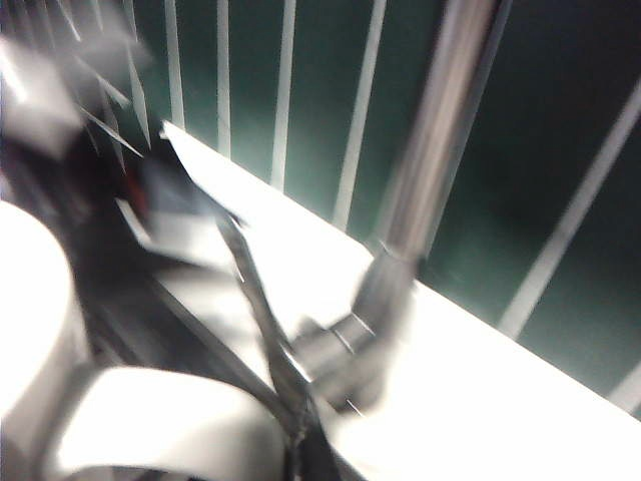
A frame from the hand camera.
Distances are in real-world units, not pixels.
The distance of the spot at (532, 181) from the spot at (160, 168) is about 8.3 inches.
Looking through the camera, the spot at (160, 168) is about 9.8 inches away.
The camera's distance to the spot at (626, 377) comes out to 10.9 inches.
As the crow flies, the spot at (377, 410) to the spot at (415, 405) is 1.2 inches.
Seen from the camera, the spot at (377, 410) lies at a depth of 12.9 inches.
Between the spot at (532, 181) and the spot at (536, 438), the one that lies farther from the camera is the spot at (536, 438).
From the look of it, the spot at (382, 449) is 12.1 inches from the camera.
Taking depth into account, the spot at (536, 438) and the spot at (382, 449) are 4.4 inches apart.
